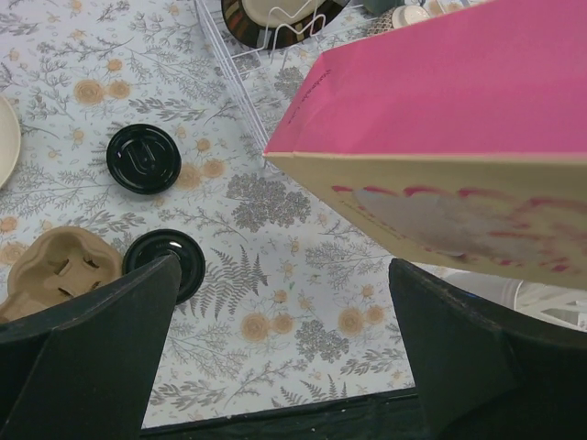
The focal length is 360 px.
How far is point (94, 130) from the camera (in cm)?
50.3
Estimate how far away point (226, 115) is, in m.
0.553
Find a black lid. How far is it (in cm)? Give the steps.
Position in the image: (143, 159)
Edges: (106, 159), (180, 159)
Size in pixels = 180 - 106 = 74 px
Actual size: about 9.0 cm
Depth = focal length * actual size / size in pixels = 360 * 9.0 / 74 = 43.8 cm
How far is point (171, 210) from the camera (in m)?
0.511
